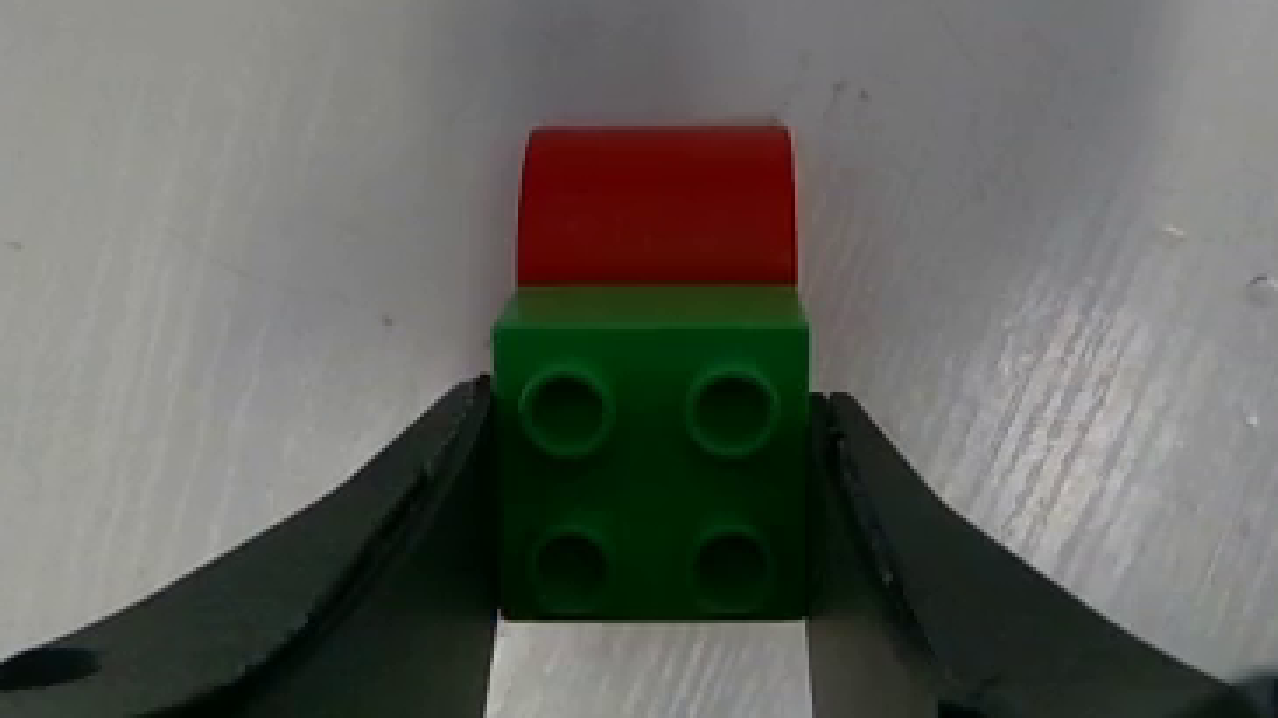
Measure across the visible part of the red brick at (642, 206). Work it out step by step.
Physical size ≈ 3.0 cm
Opposite edges: (519, 206), (796, 206)
Size in the image = 796 − 519 = 277 px
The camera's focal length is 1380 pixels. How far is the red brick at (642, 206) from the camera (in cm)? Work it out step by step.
Depth = focal length × physical size ÷ size in the image = 1380 × 3.0 ÷ 277 = 14.9 cm
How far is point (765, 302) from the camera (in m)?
0.141
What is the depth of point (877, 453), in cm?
11.8
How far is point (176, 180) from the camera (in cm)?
16.9
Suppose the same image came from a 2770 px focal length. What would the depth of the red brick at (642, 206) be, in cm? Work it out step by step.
Depth = focal length × physical size ÷ size in the image = 2770 × 3.0 ÷ 277 = 30.0 cm
